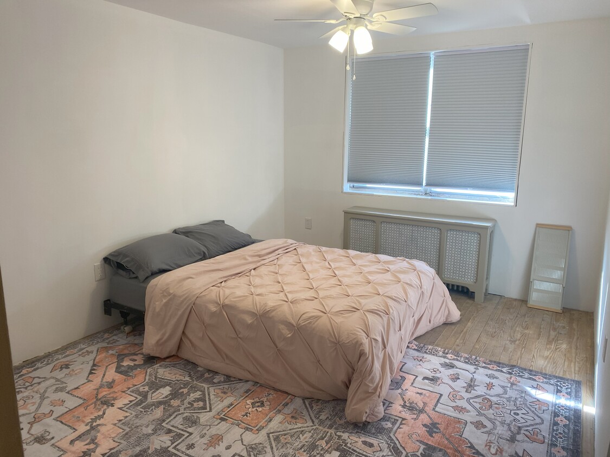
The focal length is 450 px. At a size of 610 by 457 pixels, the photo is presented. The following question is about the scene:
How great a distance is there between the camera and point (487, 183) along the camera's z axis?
4.29 m

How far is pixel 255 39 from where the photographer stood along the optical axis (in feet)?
14.9

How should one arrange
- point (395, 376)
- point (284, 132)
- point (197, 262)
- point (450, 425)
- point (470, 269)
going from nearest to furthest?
1. point (450, 425)
2. point (395, 376)
3. point (197, 262)
4. point (470, 269)
5. point (284, 132)

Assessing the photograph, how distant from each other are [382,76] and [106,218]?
3024 millimetres

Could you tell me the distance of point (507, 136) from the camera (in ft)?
13.5

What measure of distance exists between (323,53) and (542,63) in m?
2.13

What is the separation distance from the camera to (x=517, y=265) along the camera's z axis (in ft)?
13.6

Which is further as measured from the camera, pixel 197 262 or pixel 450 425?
pixel 197 262

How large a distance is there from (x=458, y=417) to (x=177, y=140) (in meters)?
3.01

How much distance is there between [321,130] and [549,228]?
248cm

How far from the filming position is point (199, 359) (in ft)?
9.55

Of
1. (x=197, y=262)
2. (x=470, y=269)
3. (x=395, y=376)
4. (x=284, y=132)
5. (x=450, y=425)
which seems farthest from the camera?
(x=284, y=132)

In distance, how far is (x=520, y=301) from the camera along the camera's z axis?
4.11 m

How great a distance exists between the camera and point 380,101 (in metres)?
4.70

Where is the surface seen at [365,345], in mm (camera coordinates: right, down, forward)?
(323, 621, 2389)

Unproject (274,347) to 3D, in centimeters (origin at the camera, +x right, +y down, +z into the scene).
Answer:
(-18, 70, 263)

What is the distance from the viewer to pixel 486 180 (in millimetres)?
4293

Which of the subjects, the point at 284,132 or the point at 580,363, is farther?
the point at 284,132

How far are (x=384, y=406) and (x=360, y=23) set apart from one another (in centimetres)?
245

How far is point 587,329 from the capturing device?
11.6 ft

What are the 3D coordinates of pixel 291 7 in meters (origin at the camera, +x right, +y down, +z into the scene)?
(-0.10, -1.62, 3.28)

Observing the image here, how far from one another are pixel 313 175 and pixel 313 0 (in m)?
2.26
